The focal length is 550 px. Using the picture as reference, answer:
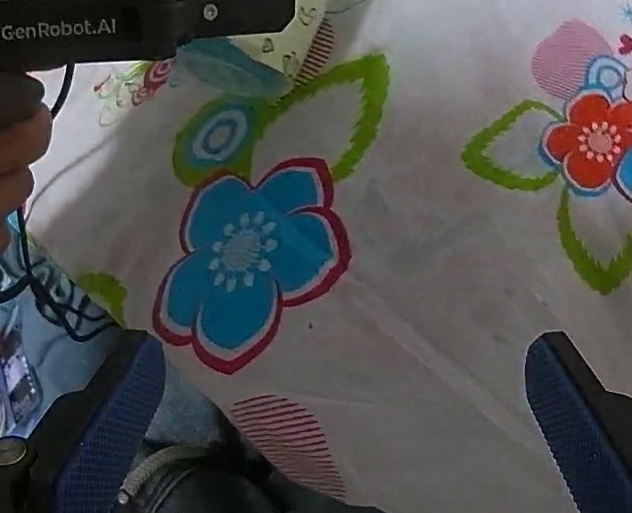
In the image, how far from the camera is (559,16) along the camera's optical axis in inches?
7.69

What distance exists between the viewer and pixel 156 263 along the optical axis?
0.243 metres

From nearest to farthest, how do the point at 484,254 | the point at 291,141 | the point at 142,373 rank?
the point at 142,373, the point at 484,254, the point at 291,141

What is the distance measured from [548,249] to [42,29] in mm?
166

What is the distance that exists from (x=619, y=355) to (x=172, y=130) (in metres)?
0.230

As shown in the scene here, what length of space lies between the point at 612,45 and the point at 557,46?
0.075ft

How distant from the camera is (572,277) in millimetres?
159

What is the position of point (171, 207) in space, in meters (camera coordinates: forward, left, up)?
(0.252, 0.068, 0.022)

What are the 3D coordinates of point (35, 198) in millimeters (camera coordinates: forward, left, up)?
(314, 178, 33)

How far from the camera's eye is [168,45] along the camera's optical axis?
0.134 m

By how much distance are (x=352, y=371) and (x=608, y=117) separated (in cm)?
12.7

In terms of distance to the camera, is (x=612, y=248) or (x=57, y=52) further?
(x=612, y=248)

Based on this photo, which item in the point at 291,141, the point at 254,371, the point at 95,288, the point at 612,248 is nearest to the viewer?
the point at 612,248

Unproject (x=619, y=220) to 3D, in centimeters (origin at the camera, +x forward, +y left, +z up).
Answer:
(15.8, -9.8, 1.0)

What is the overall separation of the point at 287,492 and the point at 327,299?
7.35 inches

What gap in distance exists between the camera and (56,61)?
133 mm

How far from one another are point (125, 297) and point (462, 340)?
0.505 ft

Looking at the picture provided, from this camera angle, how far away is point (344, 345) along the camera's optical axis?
0.187 metres

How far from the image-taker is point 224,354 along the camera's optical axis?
0.675 ft

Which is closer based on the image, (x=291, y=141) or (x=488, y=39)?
(x=488, y=39)

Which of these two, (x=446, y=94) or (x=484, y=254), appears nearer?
(x=484, y=254)

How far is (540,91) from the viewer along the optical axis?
0.188 meters

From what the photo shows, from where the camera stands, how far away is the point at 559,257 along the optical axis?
0.536ft
